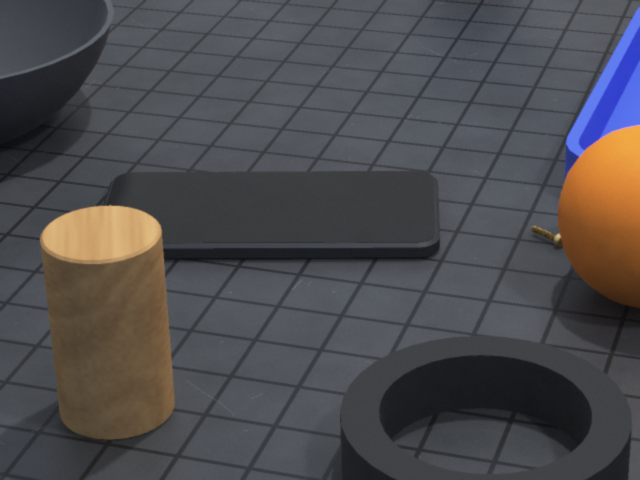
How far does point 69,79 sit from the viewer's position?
872 mm

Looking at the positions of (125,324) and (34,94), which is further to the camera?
(34,94)

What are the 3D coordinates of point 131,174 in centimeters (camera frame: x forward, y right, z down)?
(85.1, -9.0, -3.1)

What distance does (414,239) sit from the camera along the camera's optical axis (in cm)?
78.6

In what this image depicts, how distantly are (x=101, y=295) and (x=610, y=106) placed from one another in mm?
358

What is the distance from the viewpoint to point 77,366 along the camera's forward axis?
656 mm

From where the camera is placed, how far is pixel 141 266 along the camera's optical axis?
2.101 feet

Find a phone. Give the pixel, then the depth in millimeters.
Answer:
(287, 213), 811 millimeters

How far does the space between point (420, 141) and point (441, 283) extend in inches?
5.67

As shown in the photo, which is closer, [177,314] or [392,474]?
[392,474]

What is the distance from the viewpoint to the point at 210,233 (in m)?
0.80

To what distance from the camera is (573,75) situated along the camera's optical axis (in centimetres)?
96.3

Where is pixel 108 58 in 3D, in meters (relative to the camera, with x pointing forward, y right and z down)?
(1.001, -0.119, -0.102)

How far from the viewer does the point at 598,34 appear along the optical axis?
1.01 metres

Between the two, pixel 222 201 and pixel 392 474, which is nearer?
pixel 392 474

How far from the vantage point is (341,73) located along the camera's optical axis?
3.194 ft

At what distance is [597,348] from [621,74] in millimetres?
245

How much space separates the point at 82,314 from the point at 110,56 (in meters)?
0.39
